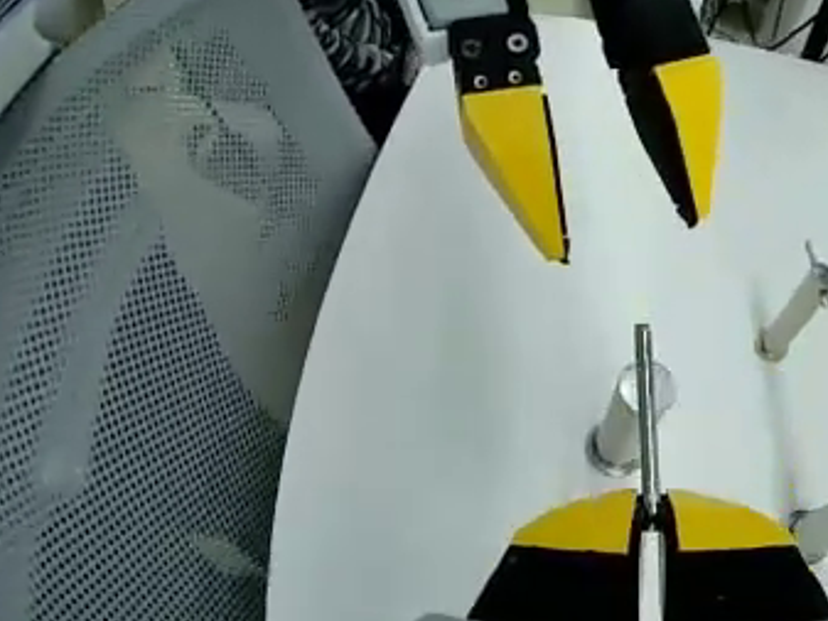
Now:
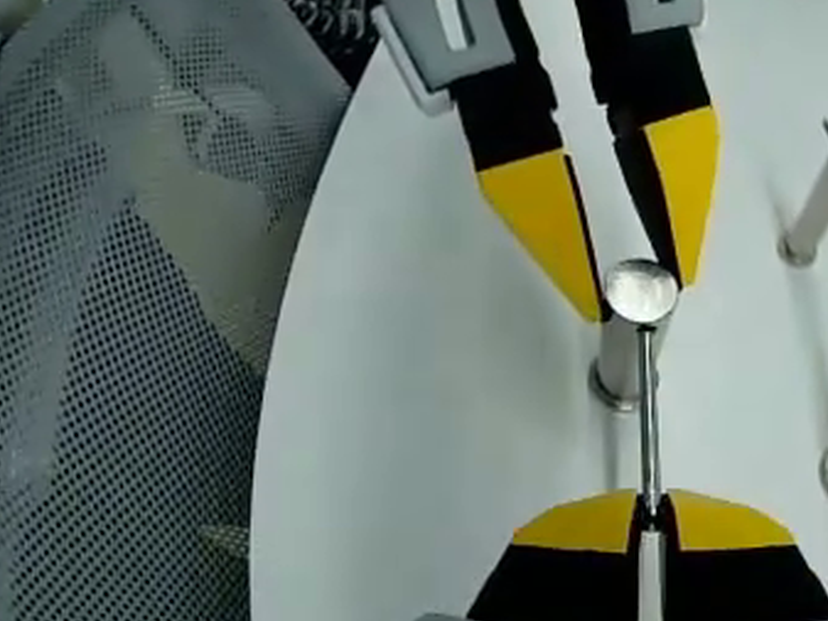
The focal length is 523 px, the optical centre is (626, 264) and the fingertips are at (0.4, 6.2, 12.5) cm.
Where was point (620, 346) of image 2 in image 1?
[618, 420]
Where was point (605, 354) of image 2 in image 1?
[604, 424]
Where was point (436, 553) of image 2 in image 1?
[437, 580]
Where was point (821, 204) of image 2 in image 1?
[796, 312]
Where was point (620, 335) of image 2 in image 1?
[619, 412]
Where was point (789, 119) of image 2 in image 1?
[774, 232]
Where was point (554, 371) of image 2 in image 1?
[555, 432]
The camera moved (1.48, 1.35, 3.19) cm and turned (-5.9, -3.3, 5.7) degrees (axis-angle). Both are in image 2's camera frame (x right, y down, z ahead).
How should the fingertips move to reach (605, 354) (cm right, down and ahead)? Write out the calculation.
Match in image 1: (604, 424)
Lens distortion: small
Without the rotation = (604, 424) rotated by (5.9, 3.3, -5.7) degrees = (647, 367)
Shift in x = 647 - 605 = 42 px
Pixels from centre = 647 - 626 = 21 px
Depth = (focal length * move right - pixels from centre * move ahead) / shift = (523 * 1.48 - 21 * 3.19) / 42 = (774.04 - 66.99) / 42 = 707.05 / 42 = 16.8 cm
Right of the camera = (x - centre x) * depth / focal length = (605 - 626) * 16.8 / 523 = -0.7 cm
Down from the camera = (y - centre y) * depth / focal length = (354 - 264) * 16.8 / 523 = 2.9 cm
Offset = (right, down, depth) - fingertips = (-0.7, 2.9, 16.8) - (0.4, 6.2, 12.5) = (-1.1, -3.3, 4.3) cm
Between the fingers? no
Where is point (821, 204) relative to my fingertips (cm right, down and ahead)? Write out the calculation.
Match in image 1: (796, 312)
Lens distortion: too large to triangulate
Estimated depth ~ 19.7 cm
Right of the camera ~ 7.8 cm
Down from the camera ~ -2.4 cm
Offset = (right, down, depth) - fingertips = (7.8, -2.4, 19.7) - (0.4, 6.2, 12.5) = (7.4, -8.6, 7.2) cm
Between the fingers? no
